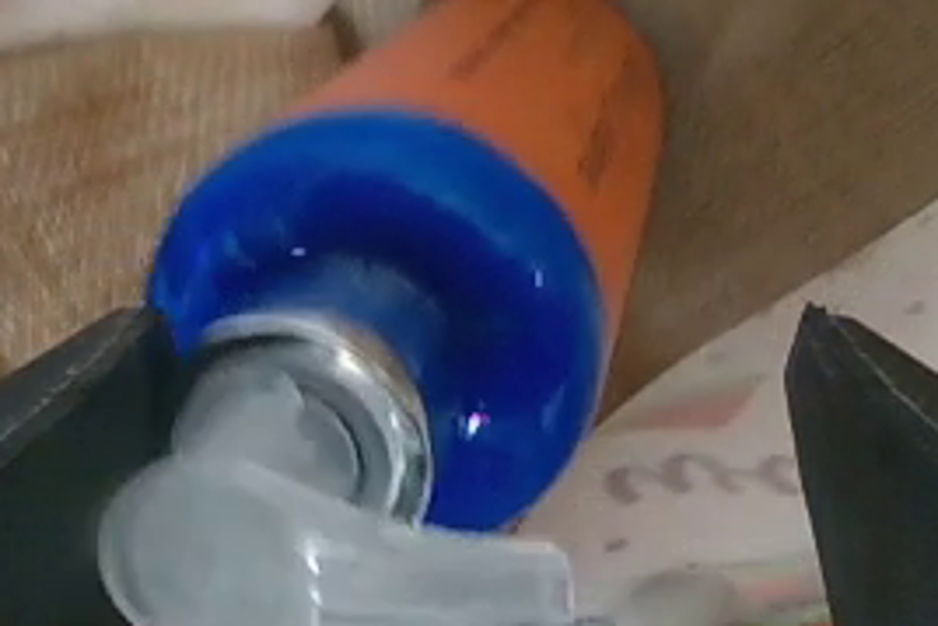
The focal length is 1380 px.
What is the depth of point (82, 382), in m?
0.122
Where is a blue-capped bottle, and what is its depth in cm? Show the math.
Position in the image: (390, 285)
Opposite edges: (151, 272), (607, 362)
Size in the image = √((607 − 151)² + (362 − 272)²) = 465 px
Actual size ≈ 5.4 cm
Depth = focal length × actual size ÷ size in the image = 1380 × 5.4 ÷ 465 = 16.0 cm
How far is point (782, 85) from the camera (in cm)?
27.8
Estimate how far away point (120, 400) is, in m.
0.131
